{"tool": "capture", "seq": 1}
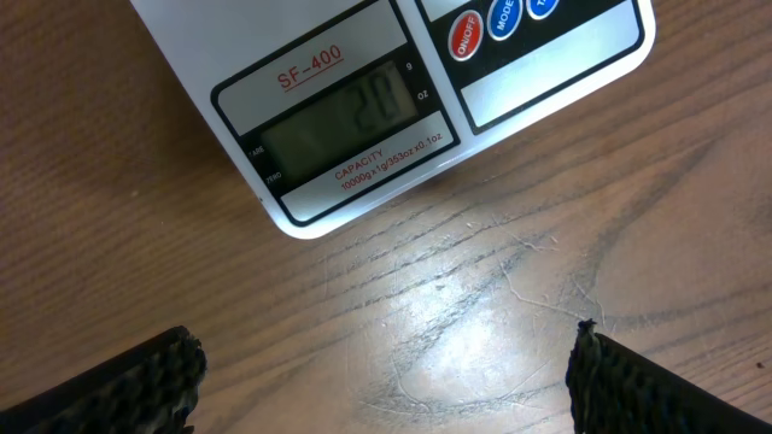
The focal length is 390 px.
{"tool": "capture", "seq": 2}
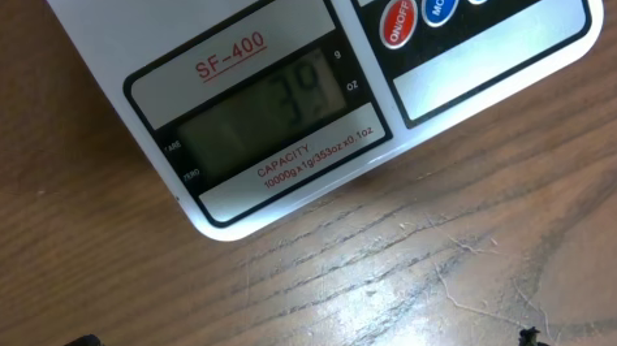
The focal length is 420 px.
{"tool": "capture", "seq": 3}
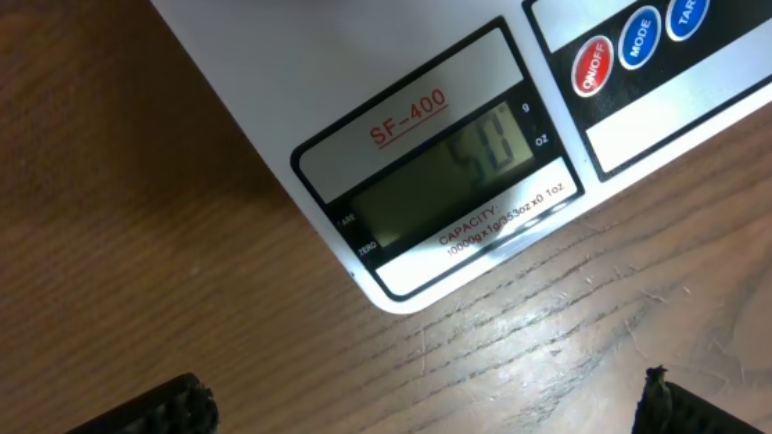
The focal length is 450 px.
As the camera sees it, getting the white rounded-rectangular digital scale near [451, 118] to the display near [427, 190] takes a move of 0.3 inches to the left, 0.7 inches down and 0.3 inches forward.
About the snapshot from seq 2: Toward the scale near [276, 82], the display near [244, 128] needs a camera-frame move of 0.4 inches to the right, 0.5 inches up and 0.1 inches back.
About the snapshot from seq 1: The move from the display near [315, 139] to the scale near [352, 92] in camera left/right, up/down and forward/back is 0.5 inches to the right, 0.6 inches up and 0.2 inches back.
